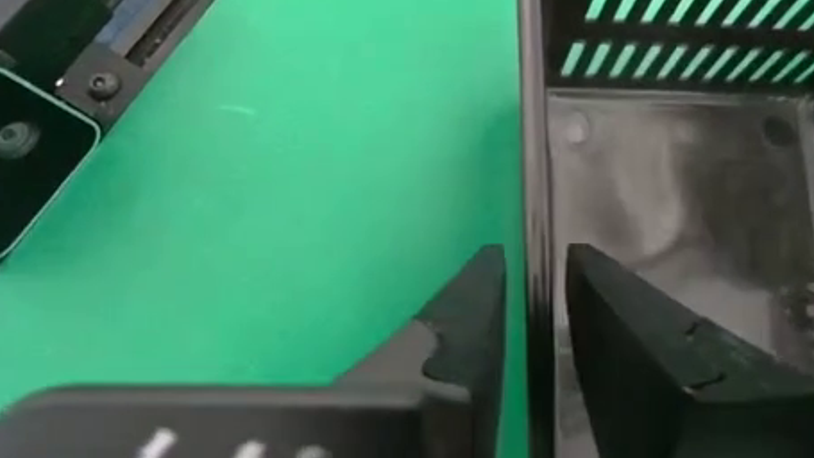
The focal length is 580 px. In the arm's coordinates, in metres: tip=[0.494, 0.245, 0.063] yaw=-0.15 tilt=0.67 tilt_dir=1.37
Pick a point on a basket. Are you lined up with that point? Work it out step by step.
Basket: pixel (784, 113)
Going straight down, the gripper lands at: (536, 266)
Error right in the image ≈ 0.074 m
Error up in the image ≈ 0.048 m
Image right, in the arm's axes = (cos(yaw), sin(yaw)) = (cos(-0.15), sin(-0.15)) = (0.989, -0.149)
Image up, in the arm's axes = (-sin(yaw), cos(yaw)) = (0.149, 0.989)
Move = error right · image right + error up · image up = 0.074 · (0.989, -0.149) + 0.048 · (0.149, 0.989) = (0.080, 0.036) m
Target = tip + move = (0.494, 0.245) + (0.080, 0.036) = (0.574, 0.281) m
Length of the move = √(0.080² + 0.036²) = 0.088 m
Lined up (within 0.02 m)? 0.088 ≥ 0.02, so no
